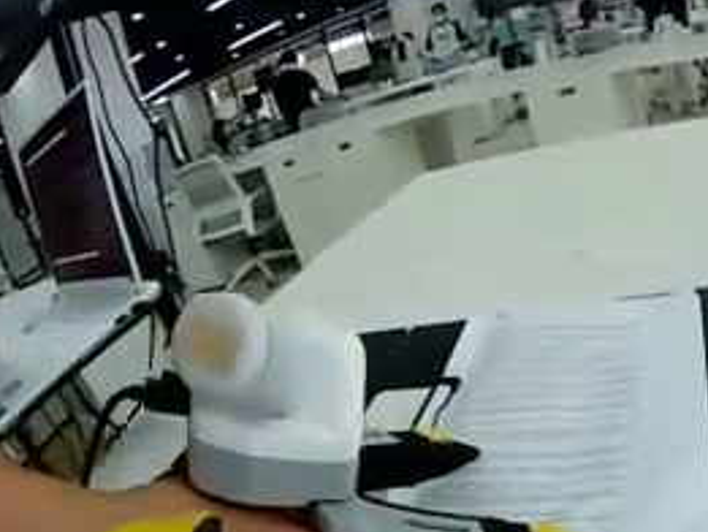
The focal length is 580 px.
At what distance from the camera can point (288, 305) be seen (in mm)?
816

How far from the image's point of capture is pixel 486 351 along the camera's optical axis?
469 mm

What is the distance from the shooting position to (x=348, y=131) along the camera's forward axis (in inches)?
117.16

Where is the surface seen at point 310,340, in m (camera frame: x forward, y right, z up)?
(0.202, -0.016, -0.026)

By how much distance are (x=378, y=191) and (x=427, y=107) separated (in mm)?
490

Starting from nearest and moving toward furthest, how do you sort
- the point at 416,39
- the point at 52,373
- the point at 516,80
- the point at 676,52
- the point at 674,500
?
the point at 674,500, the point at 52,373, the point at 676,52, the point at 516,80, the point at 416,39

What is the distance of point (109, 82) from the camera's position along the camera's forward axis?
171.30 inches

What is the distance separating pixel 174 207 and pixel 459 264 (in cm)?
316.0

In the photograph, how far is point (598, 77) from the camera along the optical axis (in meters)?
2.160

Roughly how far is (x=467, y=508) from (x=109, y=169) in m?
0.507

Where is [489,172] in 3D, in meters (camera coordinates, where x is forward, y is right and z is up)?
(1.092, 0.262, 0.185)

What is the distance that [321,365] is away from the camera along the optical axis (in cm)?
20.2

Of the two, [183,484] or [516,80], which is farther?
[516,80]

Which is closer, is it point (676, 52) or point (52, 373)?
point (52, 373)

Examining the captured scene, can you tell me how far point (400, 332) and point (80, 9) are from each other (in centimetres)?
517.3

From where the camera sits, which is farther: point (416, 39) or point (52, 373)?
point (416, 39)

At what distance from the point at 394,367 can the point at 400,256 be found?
314 millimetres

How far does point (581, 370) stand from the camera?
390 mm

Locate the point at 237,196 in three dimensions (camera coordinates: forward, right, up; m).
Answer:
(3.331, -0.701, 0.400)

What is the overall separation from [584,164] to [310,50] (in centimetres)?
556.3

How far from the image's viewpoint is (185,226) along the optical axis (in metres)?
3.550

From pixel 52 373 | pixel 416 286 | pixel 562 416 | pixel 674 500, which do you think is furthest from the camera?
pixel 416 286

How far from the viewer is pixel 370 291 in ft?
2.416
